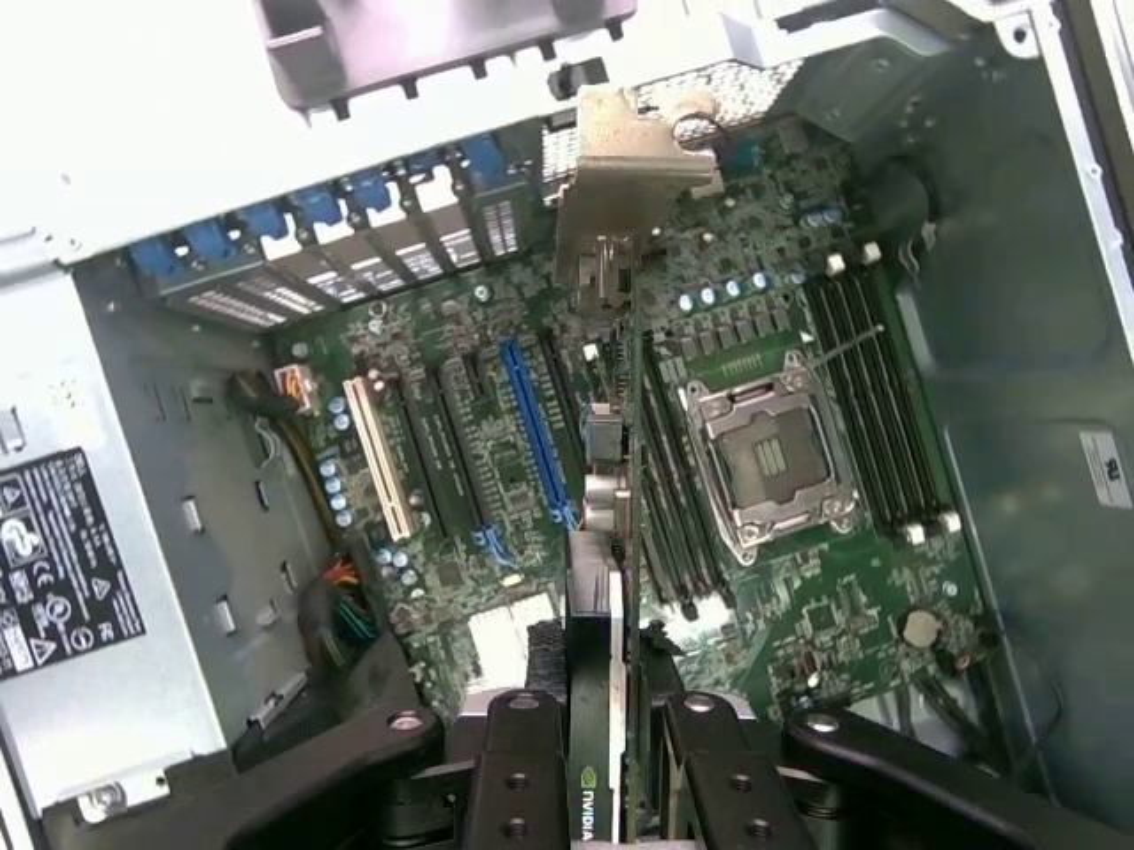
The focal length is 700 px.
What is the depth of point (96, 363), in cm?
22.2
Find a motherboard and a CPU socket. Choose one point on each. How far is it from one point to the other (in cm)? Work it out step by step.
Motherboard: pixel (808, 579), depth ~ 37.6 cm
CPU socket: pixel (769, 459), depth ~ 37.2 cm
Difference across the image ~ 6.9 cm
Depth difference = 37.6 - 37.2 = 0.4 cm
Straight-line distance = sqrt(difference across the image**2 + depth difference**2) = sqrt(6.9**2 + 0.4**2) = 6.9 cm
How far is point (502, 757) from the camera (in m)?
0.089
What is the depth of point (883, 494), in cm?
37.5
